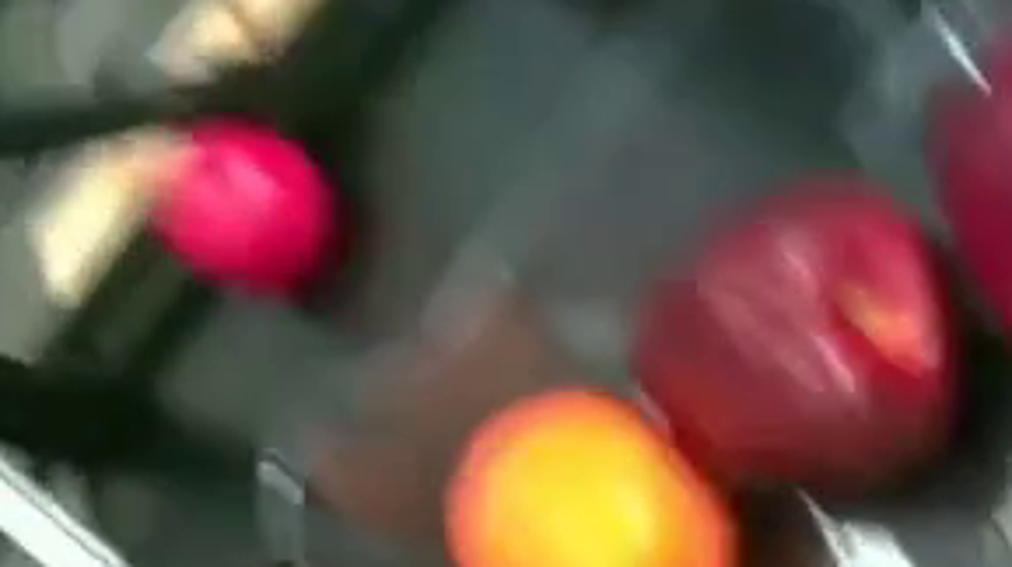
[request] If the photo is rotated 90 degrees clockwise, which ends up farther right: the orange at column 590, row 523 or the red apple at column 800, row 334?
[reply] the red apple
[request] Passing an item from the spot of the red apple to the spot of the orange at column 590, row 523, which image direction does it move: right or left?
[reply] left
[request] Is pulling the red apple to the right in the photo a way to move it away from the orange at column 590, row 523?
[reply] yes
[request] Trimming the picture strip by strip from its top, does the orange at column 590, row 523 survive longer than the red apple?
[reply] yes
